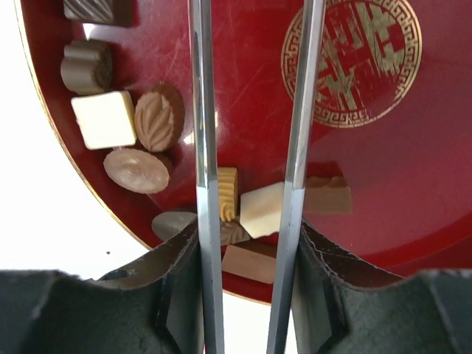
the cream block at (x=105, y=110) grip opening (centimetres):
2.9
depth of the red plate (centimetres):
17.5
